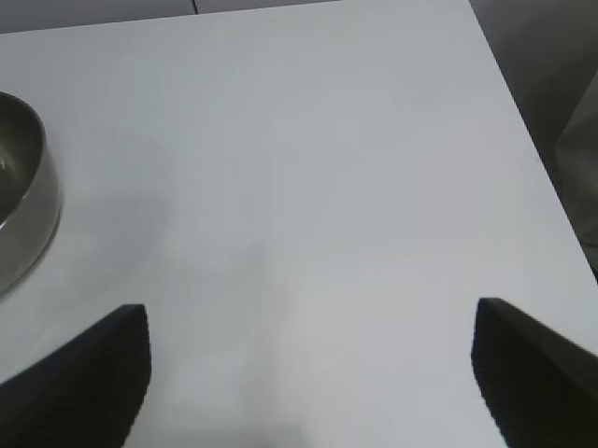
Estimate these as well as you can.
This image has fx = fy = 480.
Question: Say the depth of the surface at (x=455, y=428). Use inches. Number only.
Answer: 11.5

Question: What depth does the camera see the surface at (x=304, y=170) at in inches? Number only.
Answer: 16.9

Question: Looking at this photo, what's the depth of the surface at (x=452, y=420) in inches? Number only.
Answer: 11.6

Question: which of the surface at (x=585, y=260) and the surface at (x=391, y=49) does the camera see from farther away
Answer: surface at (x=391, y=49)

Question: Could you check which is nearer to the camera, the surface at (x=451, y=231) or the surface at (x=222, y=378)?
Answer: surface at (x=222, y=378)

